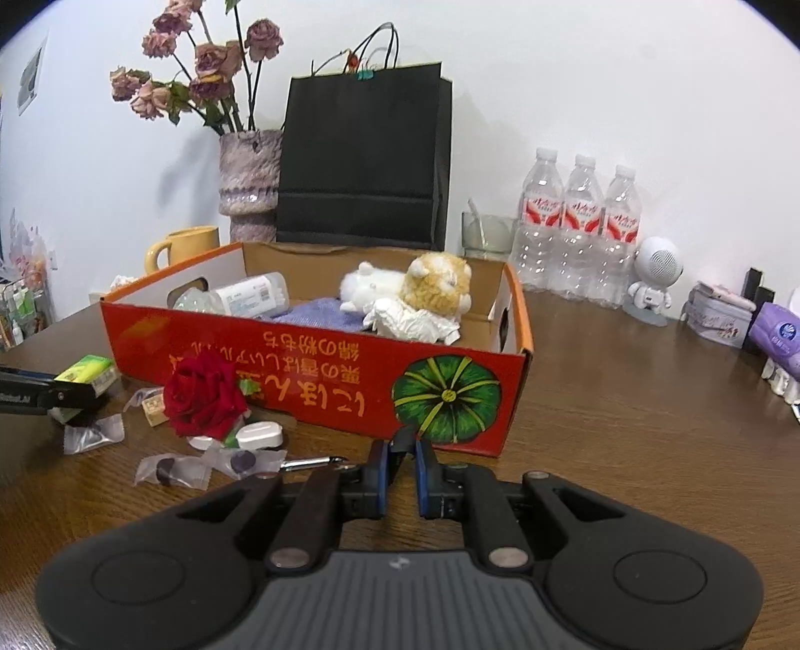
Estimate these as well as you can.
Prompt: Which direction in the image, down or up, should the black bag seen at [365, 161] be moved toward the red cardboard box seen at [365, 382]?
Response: Down.

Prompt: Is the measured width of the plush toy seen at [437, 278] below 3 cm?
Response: No.

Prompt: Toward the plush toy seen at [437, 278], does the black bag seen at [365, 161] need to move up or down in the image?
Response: Down.

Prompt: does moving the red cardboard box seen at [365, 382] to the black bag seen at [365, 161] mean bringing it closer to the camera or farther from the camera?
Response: Farther.

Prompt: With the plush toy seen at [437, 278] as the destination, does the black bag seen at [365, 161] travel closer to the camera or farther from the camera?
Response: Closer.

